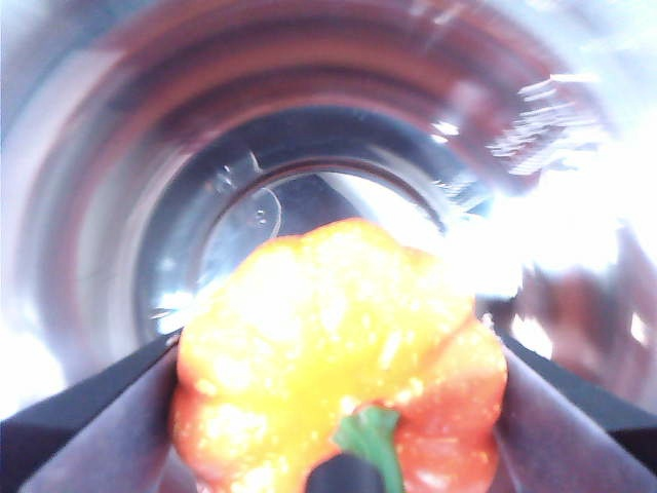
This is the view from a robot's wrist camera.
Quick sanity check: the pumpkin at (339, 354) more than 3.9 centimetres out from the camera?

yep

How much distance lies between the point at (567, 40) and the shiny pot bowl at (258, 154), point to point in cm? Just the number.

12.1

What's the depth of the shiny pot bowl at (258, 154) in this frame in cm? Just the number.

19.9

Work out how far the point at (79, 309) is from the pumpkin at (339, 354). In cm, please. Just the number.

11.6

